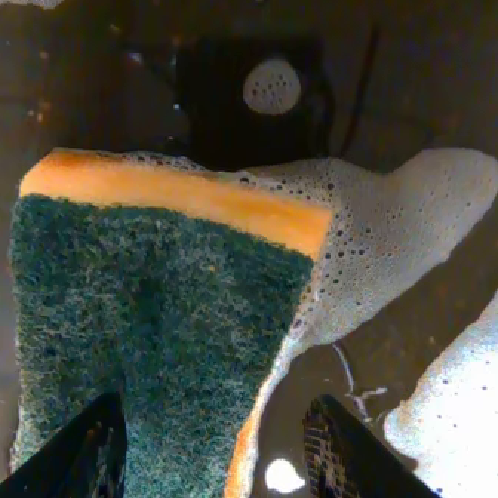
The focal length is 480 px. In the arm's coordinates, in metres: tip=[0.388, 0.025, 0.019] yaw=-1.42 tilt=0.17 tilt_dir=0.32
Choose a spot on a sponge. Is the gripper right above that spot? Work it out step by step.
Sponge: at (159, 323)
Going straight down, the gripper lands at: (209, 419)
Gap right in the picture ≈ -0.009 m
Gap up in the picture ≈ 0.020 m
Picture right, in the arm's axes = (cos(yaw), sin(yaw)) = (cos(-1.42), sin(-1.42)) = (0.150, -0.989)
Picture up, in the arm's axes = (-sin(yaw), cos(yaw)) = (0.989, 0.150)
Move = gap right × picture right + gap up × picture up = -0.009 × (0.150, -0.989) + 0.020 × (0.989, 0.150) = (0.018, 0.012) m
Goal = tip + move = (0.388, 0.025) + (0.018, 0.012) = (0.406, 0.037) m
Distance to move = √(0.018² + 0.012²) = 0.022 m
Lined up (within 0.02 m)? 0.022 ≥ 0.02, so no
